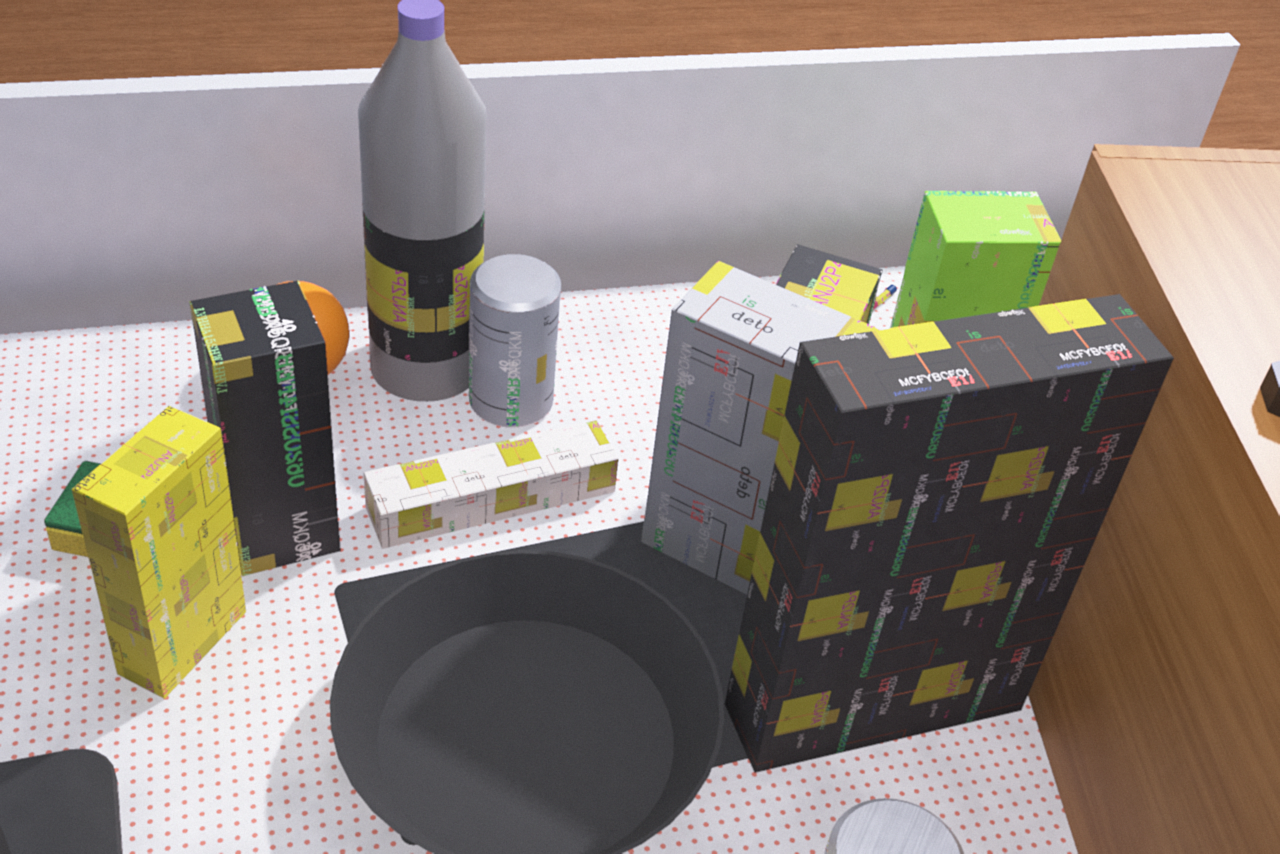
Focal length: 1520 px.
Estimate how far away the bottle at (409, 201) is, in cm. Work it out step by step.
Real size ≈ 8.5 cm
Opposite edges: (362, 201), (484, 201)
Apparent size = 484 - 362 = 122 px
Depth = focal length * real size / apparent size = 1520 * 8.5 / 122 = 105.9 cm
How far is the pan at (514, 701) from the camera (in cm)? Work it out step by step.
Real size ≈ 24.0 cm
Opposite edges: (329, 701), (722, 701)
Apparent size = 722 - 329 = 393 px
Depth = focal length * real size / apparent size = 1520 * 24.0 / 393 = 92.8 cm
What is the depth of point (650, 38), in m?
2.841
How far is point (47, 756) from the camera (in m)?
0.907
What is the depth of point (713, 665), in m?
0.955
